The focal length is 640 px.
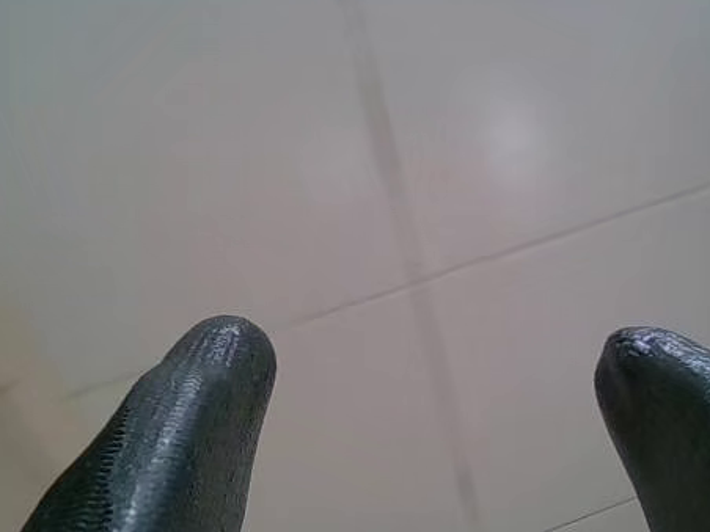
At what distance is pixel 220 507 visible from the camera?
7.3 cm

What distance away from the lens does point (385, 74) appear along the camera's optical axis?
304 millimetres

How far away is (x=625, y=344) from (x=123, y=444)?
7.0cm

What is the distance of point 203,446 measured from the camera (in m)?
0.07

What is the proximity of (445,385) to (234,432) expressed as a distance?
0.34 metres

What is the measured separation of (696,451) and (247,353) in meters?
0.06

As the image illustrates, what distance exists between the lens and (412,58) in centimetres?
30.2

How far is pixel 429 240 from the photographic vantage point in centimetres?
35.5

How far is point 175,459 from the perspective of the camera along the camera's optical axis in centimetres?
6.4

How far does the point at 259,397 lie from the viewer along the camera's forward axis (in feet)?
0.31

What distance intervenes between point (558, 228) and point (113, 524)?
0.34m

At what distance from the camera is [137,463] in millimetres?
63

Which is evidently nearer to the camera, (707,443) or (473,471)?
(707,443)

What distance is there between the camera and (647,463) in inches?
3.14

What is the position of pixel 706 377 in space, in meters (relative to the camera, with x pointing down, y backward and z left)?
(0.014, -0.075, -0.043)

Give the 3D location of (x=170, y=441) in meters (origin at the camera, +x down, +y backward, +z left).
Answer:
(0.018, -0.066, 0.019)

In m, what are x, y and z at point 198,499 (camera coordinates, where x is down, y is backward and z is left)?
(0.024, -0.066, 0.016)
